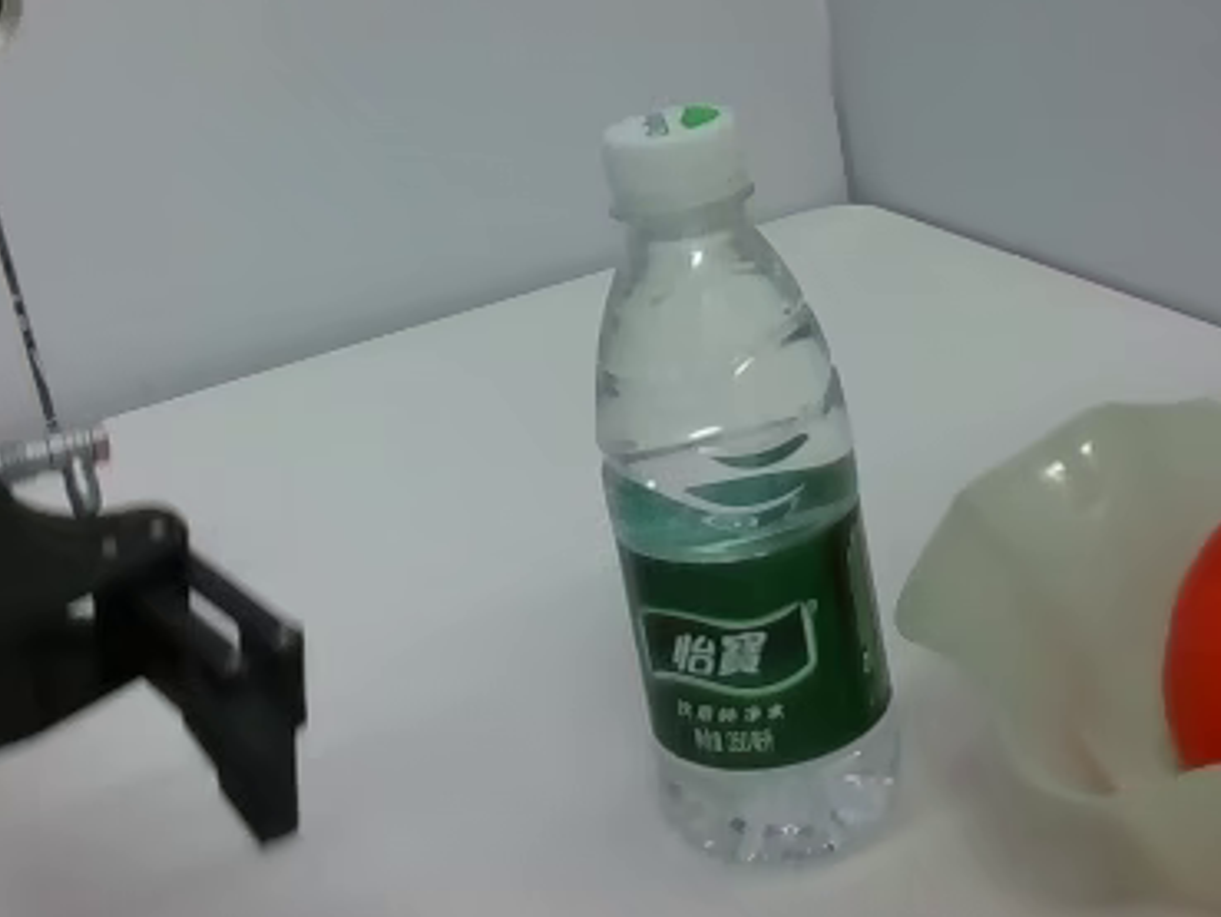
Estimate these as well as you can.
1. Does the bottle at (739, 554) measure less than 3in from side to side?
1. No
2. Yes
2. Yes
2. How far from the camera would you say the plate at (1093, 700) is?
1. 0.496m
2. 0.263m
1. 0.496m
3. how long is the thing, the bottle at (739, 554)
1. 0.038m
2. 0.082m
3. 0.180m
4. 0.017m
3. 0.180m
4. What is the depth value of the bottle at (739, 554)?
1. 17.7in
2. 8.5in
1. 17.7in
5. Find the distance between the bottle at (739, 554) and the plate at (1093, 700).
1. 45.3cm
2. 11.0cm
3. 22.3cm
2. 11.0cm
